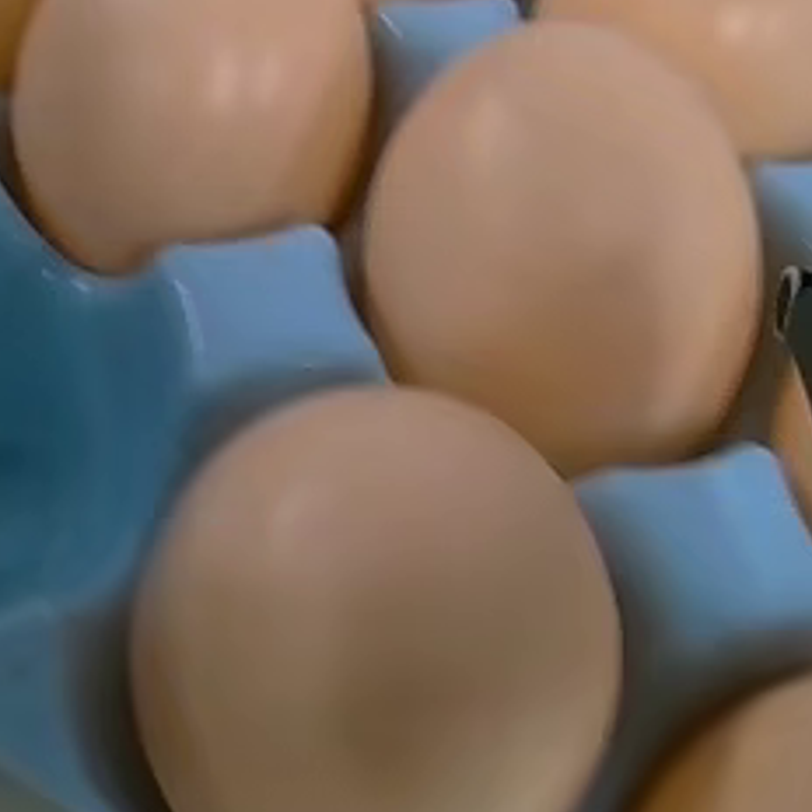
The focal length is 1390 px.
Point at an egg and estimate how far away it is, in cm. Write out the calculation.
Position in the image: (379, 642)
Edges: (150, 759), (598, 553)
Span in the image = sqrt((598 - 150)^2 + (759 - 553)^2) = 493 px
Real span: about 4.0 cm
Depth = focal length * real span / span in the image = 1390 * 4.0 / 493 = 11.3 cm
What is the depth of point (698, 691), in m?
0.115
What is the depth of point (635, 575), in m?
0.119
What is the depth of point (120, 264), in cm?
14.5
